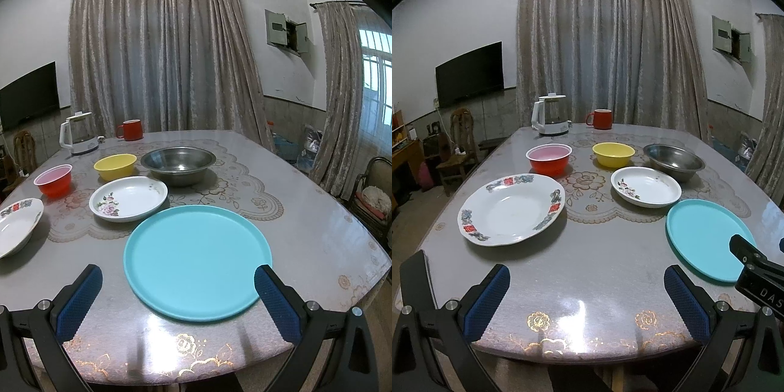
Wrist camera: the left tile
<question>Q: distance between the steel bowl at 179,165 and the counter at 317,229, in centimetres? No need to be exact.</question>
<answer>37 cm</answer>
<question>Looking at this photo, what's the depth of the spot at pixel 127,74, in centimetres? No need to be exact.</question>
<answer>150 cm</answer>
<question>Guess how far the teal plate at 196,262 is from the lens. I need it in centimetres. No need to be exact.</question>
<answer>24 cm</answer>
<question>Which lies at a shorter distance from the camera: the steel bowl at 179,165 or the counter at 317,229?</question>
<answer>the counter</answer>
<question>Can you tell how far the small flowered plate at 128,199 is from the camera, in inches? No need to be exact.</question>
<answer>14 in</answer>
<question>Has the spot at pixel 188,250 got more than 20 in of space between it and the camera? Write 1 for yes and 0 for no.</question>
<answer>0</answer>
